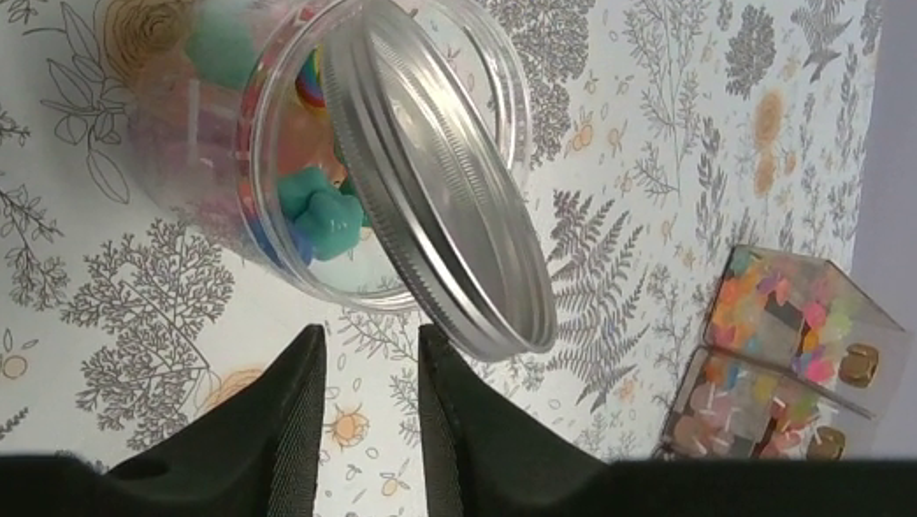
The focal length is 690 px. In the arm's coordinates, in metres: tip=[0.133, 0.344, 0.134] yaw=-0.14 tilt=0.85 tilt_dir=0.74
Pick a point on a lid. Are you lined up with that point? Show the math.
Lid: at (443, 204)
Spot straight below the gripper: (176, 234)
Gap right in the image ≈ 0.009 m
Gap up in the image ≈ 0.031 m
Image right, in the arm's axes = (cos(yaw), sin(yaw)) = (cos(-0.14), sin(-0.14)) = (0.990, -0.140)
Image up, in the arm's axes = (-sin(yaw), cos(yaw)) = (0.140, 0.990)
Move = gap right × image right + gap up × image up = 0.009 × (0.990, -0.140) + 0.031 × (0.140, 0.990) = (0.013, 0.029) m
New position = tip + move = (0.133, 0.344) + (0.013, 0.029) = (0.146, 0.373) m
Length of the move = √(0.013² + 0.029²) = 0.032 m
Lined up (within 0.02 m)? 0.032 ≥ 0.02, so no
